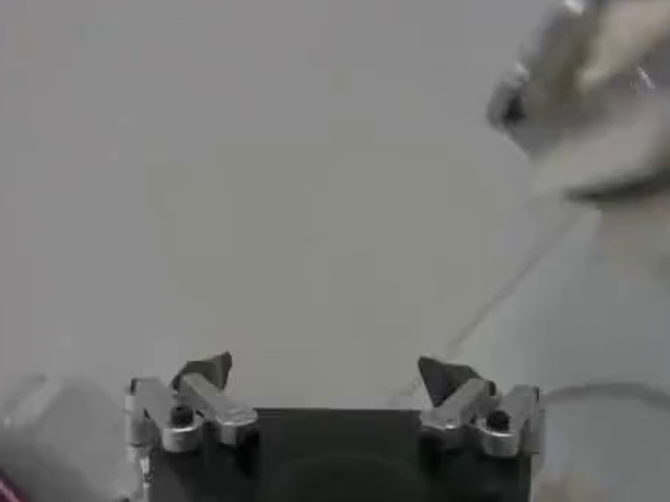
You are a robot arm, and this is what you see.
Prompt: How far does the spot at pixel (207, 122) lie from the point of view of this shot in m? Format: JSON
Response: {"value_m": 0.594}

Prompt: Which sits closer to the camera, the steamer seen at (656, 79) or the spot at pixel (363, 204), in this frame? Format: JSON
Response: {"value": "steamer seen at (656, 79)"}

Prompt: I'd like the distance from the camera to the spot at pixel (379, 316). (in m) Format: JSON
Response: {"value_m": 0.651}

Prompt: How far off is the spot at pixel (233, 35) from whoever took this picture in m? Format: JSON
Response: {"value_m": 0.576}

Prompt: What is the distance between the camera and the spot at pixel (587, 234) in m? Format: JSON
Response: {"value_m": 0.591}

